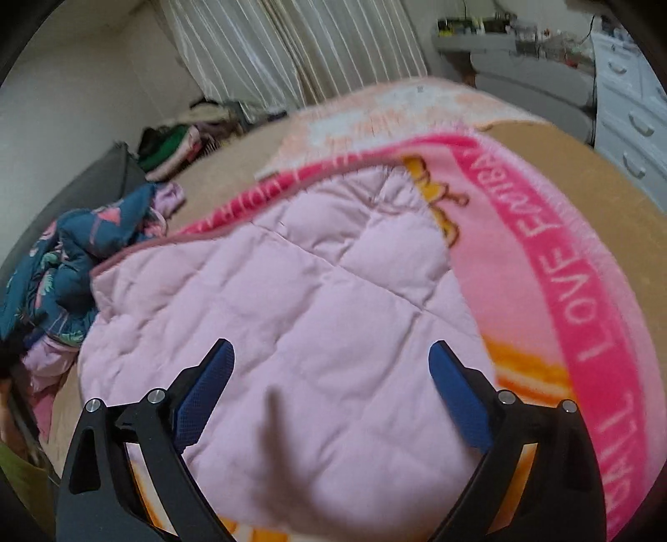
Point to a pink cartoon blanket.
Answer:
(575, 292)

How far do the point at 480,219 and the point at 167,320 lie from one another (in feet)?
1.18

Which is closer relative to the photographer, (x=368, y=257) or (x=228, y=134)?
(x=368, y=257)

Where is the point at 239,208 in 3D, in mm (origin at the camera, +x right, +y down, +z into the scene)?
(-196, -139, 506)

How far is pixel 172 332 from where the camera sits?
197 millimetres

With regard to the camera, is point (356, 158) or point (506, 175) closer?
point (506, 175)

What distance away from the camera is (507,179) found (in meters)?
0.28

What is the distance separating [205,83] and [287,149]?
2.06m

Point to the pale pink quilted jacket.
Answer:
(292, 317)

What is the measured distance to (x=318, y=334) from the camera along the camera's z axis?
0.17 m

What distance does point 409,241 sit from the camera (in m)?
0.18

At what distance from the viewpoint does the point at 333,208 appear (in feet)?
0.66

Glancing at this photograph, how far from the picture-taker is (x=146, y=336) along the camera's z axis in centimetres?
20.5

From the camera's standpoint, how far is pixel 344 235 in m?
0.20

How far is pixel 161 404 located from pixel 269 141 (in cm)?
112.5

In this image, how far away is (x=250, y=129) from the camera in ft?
6.74

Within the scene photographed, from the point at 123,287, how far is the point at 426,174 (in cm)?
45.9

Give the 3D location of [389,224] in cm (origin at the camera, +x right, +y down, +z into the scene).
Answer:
(4.5, -3.8, 19.0)

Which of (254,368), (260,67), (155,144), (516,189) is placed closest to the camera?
(254,368)
